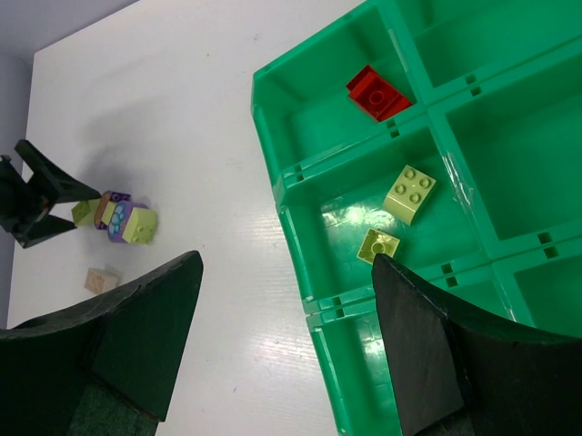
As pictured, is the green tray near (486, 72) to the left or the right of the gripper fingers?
right
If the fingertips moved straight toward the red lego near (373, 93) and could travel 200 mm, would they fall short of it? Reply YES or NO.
YES
